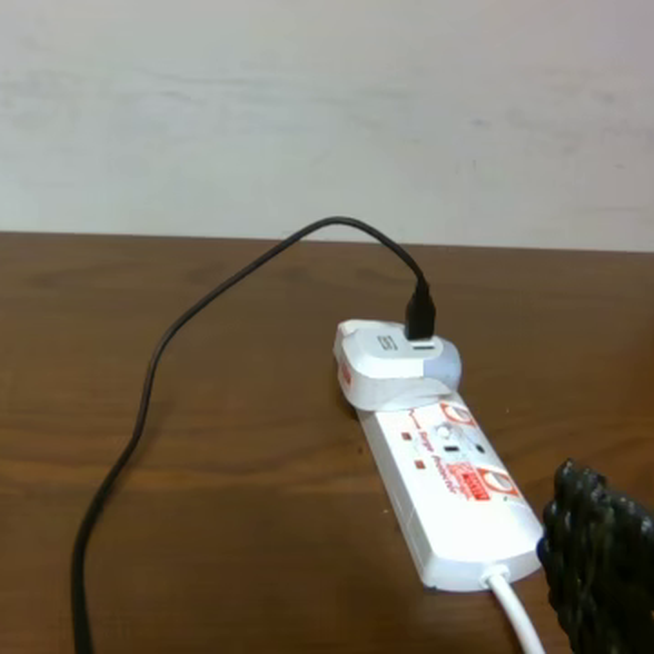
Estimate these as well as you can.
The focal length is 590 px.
Report the distance the white adapter lies ahead of the fingertips along the gripper's heading. (Unit: inches) Roughly is fine. Leave out the unit.

9

what's the side-to-side gap from the fingers to the socket
(Unit: inches) Roughly is fine. Leave out the unit. Count left as positive.

-4

How far does the TCP still need to travel forward to reach the level of the socket? (Unit: inches) Roughly is fine. Leave out the unit.

7

Which way is the white adapter from the gripper, left or right?

right

